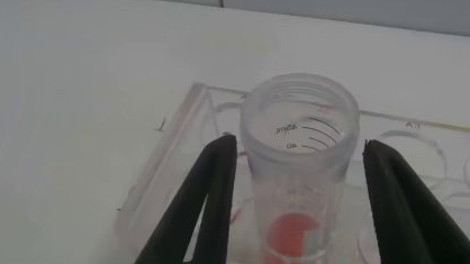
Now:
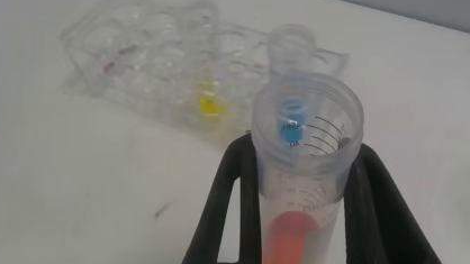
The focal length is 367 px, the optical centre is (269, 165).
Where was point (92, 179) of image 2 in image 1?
out of view
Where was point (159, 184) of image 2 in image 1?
out of view
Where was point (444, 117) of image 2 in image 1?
out of view
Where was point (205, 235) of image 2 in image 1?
on the gripper
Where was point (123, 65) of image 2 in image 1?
hidden
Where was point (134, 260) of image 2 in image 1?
out of view
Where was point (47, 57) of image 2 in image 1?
[45, 209]
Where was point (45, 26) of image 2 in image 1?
[28, 144]
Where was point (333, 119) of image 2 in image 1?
moved
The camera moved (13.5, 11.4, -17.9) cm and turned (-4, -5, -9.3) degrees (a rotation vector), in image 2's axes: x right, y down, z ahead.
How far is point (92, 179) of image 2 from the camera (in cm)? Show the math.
In image 1: out of view, so can't triangulate
Estimated depth ≈ 32.4 cm
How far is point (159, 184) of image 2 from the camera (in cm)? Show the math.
In image 1: out of view, so can't triangulate
Estimated depth ≈ 31.9 cm
